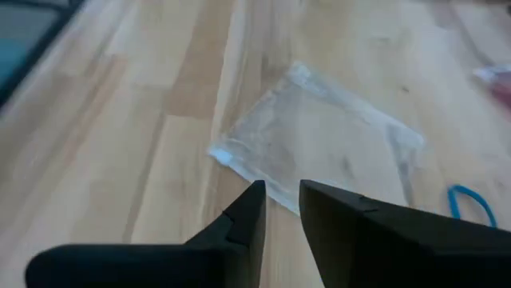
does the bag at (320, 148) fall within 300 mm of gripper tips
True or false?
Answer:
True
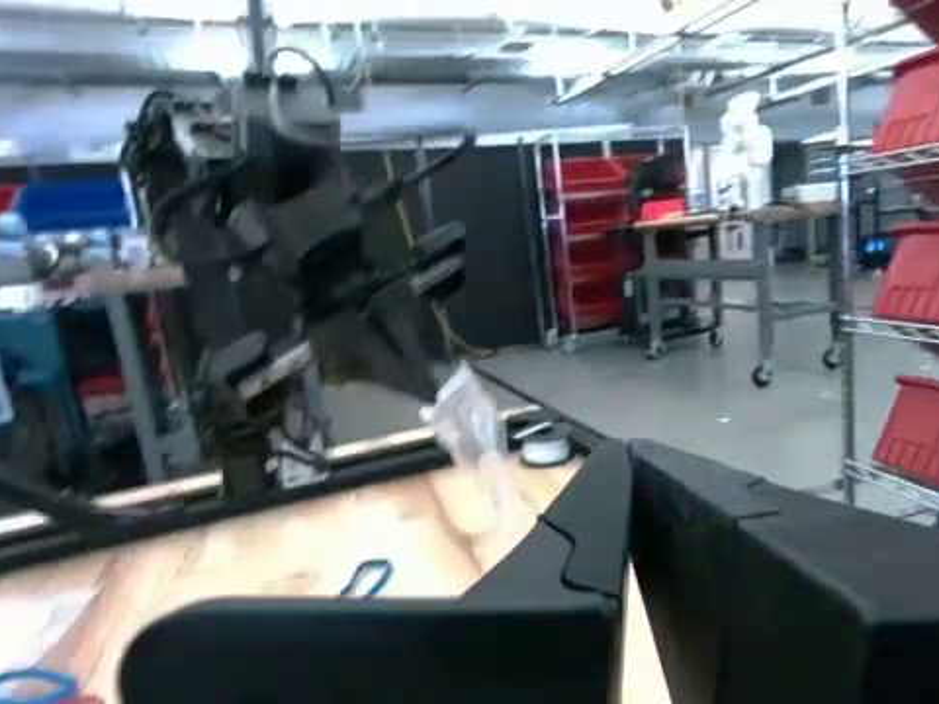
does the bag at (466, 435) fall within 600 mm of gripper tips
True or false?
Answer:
True
